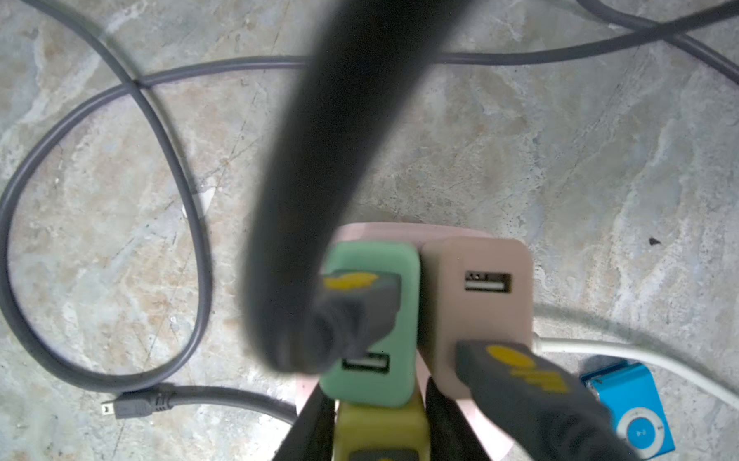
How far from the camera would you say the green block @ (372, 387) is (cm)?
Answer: around 7.2 cm
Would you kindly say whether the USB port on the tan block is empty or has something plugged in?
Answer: Empty
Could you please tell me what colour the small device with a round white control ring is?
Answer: Blue
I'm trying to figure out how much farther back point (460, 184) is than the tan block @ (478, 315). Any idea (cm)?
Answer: around 7.8 cm
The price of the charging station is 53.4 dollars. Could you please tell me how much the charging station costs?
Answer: The charging station costs 53.4 dollars.
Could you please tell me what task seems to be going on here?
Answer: Cables seem to be being connected to or handled around a colourful USB charger.
